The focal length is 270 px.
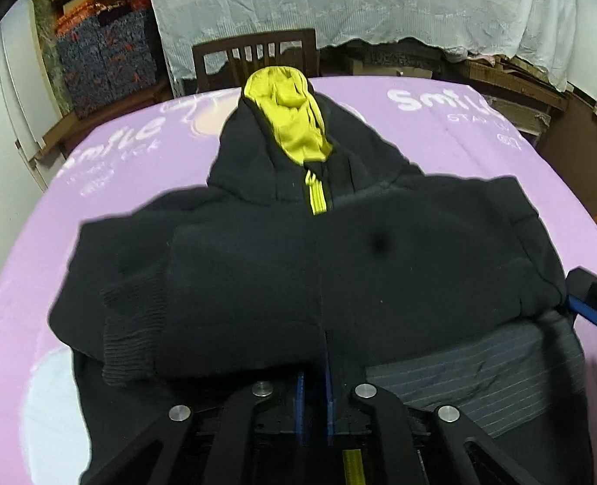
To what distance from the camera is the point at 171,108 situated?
0.41 m

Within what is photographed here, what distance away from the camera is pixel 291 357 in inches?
3.33

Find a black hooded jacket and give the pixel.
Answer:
[313,253]

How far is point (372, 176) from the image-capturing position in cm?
22.4

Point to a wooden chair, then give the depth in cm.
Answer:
(253,53), 64.9 cm

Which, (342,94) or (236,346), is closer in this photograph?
(236,346)

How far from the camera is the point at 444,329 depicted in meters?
0.13

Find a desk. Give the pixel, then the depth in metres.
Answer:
(464, 118), 0.363 metres

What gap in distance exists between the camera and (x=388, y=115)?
13.77 inches

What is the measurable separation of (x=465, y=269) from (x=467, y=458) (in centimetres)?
13.6

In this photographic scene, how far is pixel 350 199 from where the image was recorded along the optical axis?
0.20m

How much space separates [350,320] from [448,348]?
6.0 centimetres

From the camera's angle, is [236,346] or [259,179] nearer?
[236,346]

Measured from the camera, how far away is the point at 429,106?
0.38 m

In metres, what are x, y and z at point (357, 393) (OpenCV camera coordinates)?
(0.018, 0.046, 0.072)

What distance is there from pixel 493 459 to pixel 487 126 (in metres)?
0.49

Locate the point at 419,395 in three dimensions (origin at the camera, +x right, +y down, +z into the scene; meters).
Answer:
(0.062, 0.078, 0.113)

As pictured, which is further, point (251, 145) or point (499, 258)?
point (251, 145)

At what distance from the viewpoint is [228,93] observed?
1.368 feet
